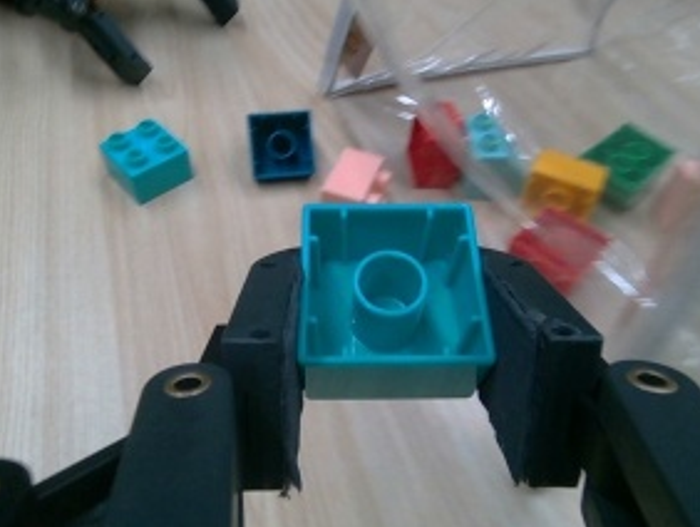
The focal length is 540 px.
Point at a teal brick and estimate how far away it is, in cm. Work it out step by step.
Location: (142, 152)
Edge pixels: (116, 175), (182, 142)
Size in pixels = √((182 - 116)² + (175 - 142)²) = 74 px
Physical size ≈ 3.5 cm
Distance from the camera = focal length × physical size / size in pixels = 540 × 3.5 / 74 = 25.5 cm
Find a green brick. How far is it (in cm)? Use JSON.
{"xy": [634, 152], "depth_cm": 27.4}
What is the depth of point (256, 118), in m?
0.265
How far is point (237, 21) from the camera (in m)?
0.387
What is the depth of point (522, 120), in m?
0.325
